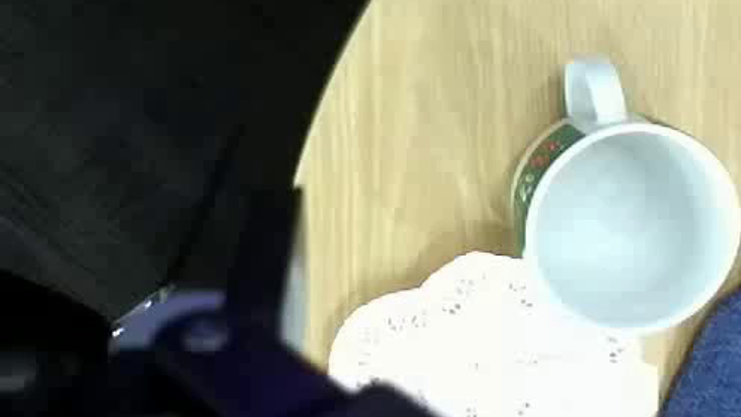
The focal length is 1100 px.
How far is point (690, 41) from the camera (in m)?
0.668
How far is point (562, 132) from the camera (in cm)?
61.9
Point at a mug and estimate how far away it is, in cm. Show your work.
Position in the image: (625, 202)
Opposite edges: (545, 288), (682, 133)
Span in pixels = √((682 - 545)² + (288 - 133)²) = 207 px
Physical span ≈ 11.7 cm
Depth = focal length × physical span / span in pixels = 1100 × 11.7 / 207 = 62.2 cm
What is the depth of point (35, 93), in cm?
138.8
